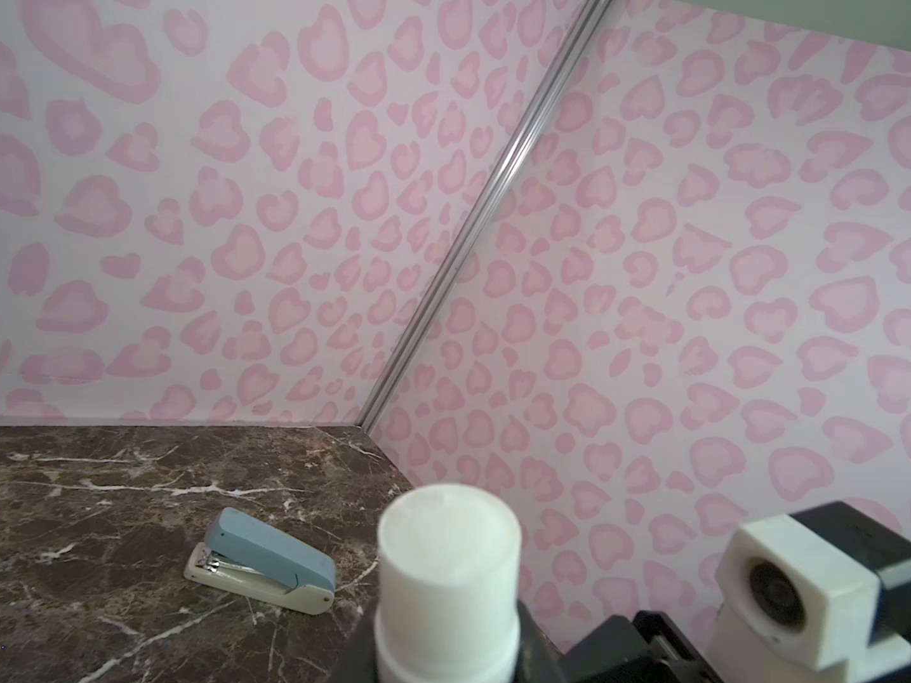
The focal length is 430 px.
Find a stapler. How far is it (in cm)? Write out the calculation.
Position in the image: (249, 559)
Endpoints: (203, 542), (335, 581)
Apparent span = √((335 − 203)² + (581 − 542)²) = 138 px
Actual span ≈ 13.7 cm
Depth = focal length × actual span / apparent span = 430 × 13.7 / 138 = 42.7 cm
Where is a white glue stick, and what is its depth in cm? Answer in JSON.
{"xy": [448, 530], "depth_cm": 6.7}
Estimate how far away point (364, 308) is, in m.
0.796
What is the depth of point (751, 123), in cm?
65.9
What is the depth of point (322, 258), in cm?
67.4
